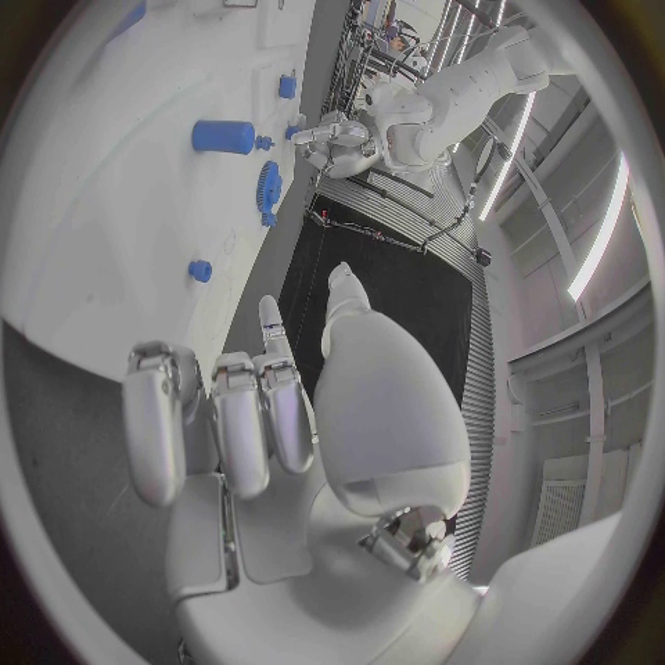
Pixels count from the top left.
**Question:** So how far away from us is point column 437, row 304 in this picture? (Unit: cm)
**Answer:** Point column 437, row 304 sits about 111.9 cm away.

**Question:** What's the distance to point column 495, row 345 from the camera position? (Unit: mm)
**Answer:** Estimated at 1308 mm.

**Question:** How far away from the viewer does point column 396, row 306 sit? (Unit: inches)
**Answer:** Estimated at 41.4 in.

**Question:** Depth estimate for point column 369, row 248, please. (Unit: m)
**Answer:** Roughly 1.074 m.

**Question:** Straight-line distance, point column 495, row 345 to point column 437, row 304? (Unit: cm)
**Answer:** Estimated: 87.5 cm.

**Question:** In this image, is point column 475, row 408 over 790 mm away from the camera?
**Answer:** Yes.

